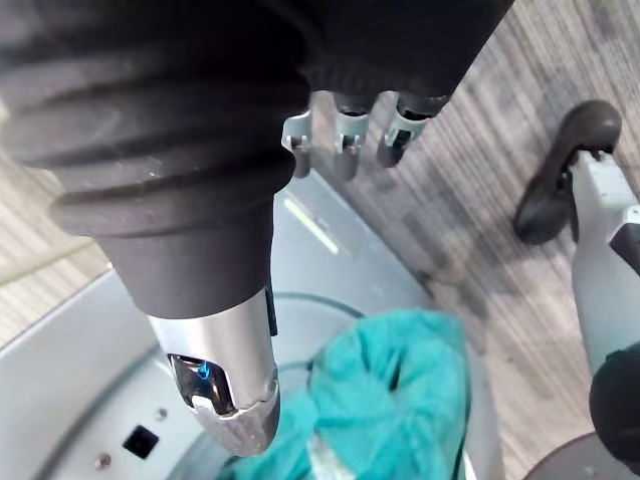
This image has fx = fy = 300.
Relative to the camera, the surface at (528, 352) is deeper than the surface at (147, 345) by 16 in.
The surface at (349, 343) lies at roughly 11 in from the camera.
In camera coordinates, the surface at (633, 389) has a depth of 7 in.
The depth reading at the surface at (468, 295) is 22 in.
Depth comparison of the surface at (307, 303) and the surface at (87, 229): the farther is the surface at (307, 303).
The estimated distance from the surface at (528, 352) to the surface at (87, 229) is 28 in.
